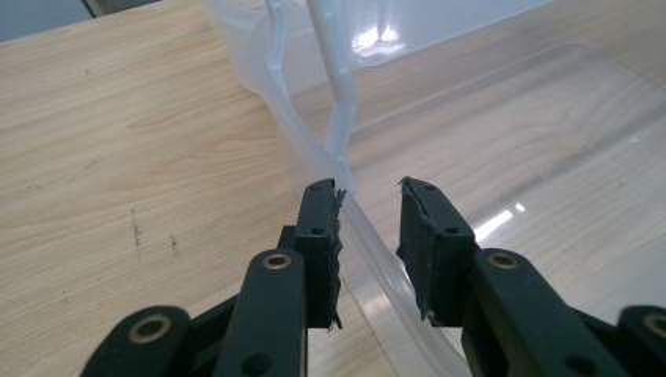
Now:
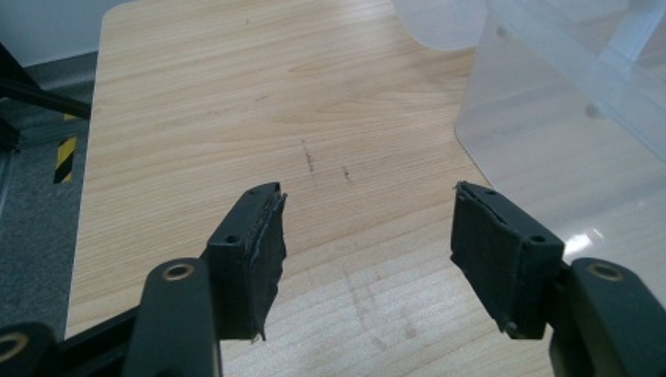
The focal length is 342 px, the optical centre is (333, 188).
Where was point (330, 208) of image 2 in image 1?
[152, 287]
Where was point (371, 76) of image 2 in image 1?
[213, 125]
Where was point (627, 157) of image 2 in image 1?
[364, 240]
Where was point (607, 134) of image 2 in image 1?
[348, 215]
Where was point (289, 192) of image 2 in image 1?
[110, 274]
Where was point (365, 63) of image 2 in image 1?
[209, 111]
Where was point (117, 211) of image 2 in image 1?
out of view
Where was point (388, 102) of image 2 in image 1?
[228, 154]
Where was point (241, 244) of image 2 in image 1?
on the gripper
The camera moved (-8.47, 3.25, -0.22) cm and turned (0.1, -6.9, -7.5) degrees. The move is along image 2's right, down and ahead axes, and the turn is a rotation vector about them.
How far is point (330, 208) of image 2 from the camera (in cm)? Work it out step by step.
Match in image 1: (152, 287)
Lens distortion: small
Corrected for the turn = (152, 287) rotated by (-0.1, 6.9, 7.5) degrees = (191, 262)
Parallax in x = 191 - 330 = -139 px
Pixels from centre = 191 - 333 = -142 px
Depth = (focal length * move right - pixels from centre * move ahead) / parallax = (342 * (-8.47) - (-142) * (-0.22)) / (-139) = (-2896.74 - 31.24) / (-139) = -2927.98 / (-139) = 21.1 cm
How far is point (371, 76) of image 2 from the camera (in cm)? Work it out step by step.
Match in image 1: (213, 125)
Lens distortion: small
Corrected for the turn = (213, 125) rotated by (-0.1, 6.9, 7.5) degrees = (266, 116)
Parallax in x = 266 - 371 = -105 px
Pixels from centre = 266 - 333 = -67 px
Depth = (focal length * move right - pixels from centre * move ahead) / parallax = (342 * (-8.47) - (-67) * (-0.22)) / (-105) = (-2896.74 - 14.74) / (-105) = -2911.48 / (-105) = 27.7 cm
